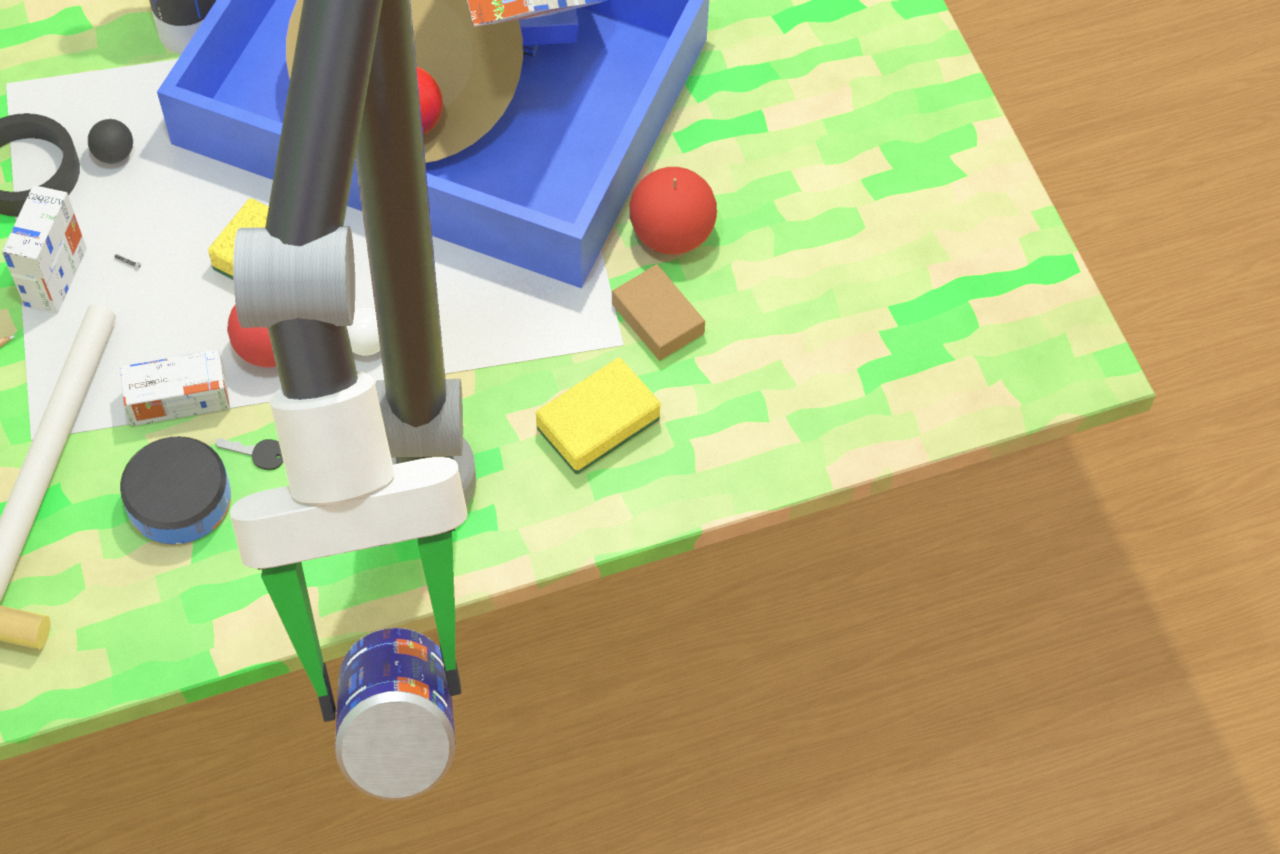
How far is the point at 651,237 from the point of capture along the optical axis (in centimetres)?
184.9

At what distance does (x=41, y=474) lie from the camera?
1743mm

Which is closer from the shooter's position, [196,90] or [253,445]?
[253,445]

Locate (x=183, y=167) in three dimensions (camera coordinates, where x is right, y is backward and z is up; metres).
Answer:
(-0.407, -1.925, 0.232)

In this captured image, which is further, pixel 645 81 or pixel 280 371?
pixel 645 81

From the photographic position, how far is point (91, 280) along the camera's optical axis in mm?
1863

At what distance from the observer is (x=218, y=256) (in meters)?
1.843

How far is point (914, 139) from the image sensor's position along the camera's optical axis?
1.957m

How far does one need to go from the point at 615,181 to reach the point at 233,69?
0.392 metres

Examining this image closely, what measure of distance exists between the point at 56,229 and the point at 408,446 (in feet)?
1.265

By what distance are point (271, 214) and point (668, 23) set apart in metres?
0.796

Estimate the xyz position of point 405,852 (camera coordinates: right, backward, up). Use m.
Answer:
(-0.252, -2.318, -0.457)

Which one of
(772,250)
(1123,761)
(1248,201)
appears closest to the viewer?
(772,250)

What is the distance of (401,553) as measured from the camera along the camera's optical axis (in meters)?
1.740

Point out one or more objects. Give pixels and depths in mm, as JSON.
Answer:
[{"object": "can", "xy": [175, 490], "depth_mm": 1725}]

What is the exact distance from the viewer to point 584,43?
2.000m

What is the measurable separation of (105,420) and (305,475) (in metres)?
0.551

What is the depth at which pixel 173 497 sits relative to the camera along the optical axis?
5.650 ft
